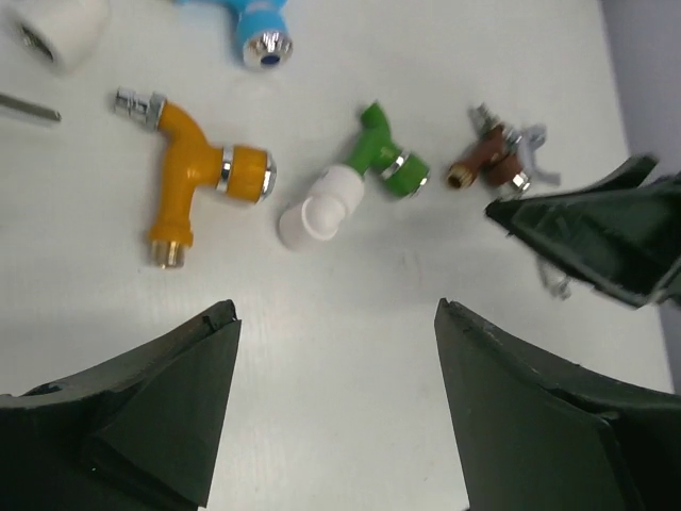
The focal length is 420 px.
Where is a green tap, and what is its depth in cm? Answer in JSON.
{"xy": [402, 170], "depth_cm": 35.2}
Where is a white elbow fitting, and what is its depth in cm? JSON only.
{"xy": [313, 220], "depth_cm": 29.8}
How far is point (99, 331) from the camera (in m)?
0.25
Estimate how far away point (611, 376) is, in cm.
54.1
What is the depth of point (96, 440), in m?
0.06
